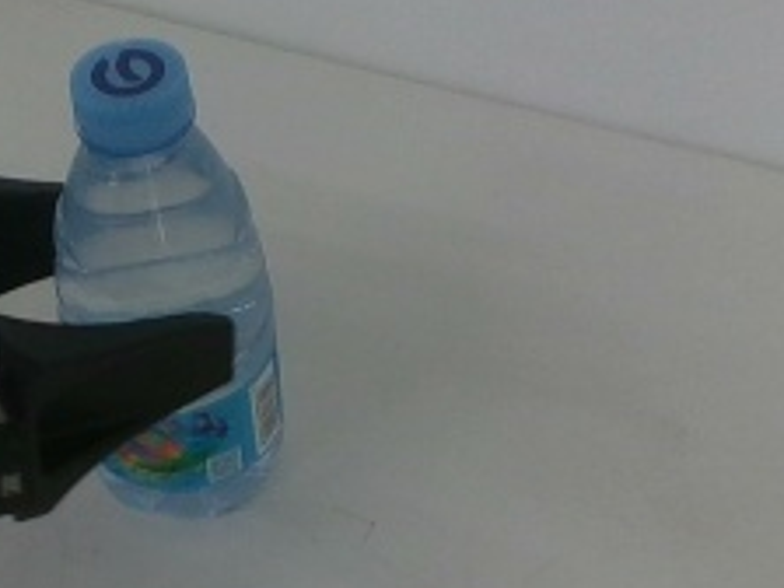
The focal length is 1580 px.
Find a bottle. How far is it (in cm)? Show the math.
Pixel: (159, 253)
Edge pixels: (62, 301), (263, 256)
Size in pixels = sqrt((263 - 62)^2 + (301 - 256)^2) = 206 px
True size: about 5.7 cm
Depth = focal length * true size / size in pixels = 1580 * 5.7 / 206 = 43.7 cm
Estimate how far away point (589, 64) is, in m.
0.623
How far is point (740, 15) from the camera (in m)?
0.575
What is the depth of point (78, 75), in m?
0.401
